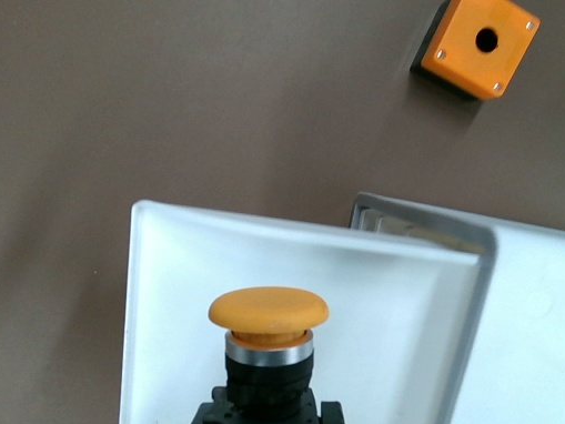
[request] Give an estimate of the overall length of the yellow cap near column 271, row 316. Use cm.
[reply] about 4 centimeters
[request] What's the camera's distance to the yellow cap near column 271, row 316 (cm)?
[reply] about 14 centimeters
